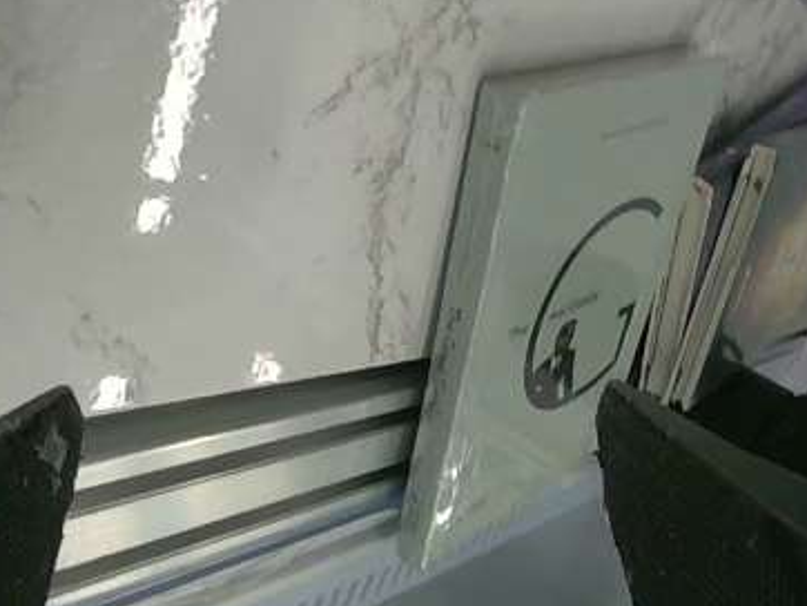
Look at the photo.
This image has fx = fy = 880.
**gripper pushed 10 inches where it points... still short of the pale blue book @ (585, 154)? Write 1 for yes and 0 for no.**
0

**Q: lateral offset of the pale blue book @ (585, 154) from the end effector's fingertips. Reply in plain English.**
The arm's lateral step to align the jaws with the pale blue book @ (585, 154) is 3.6 inches right.

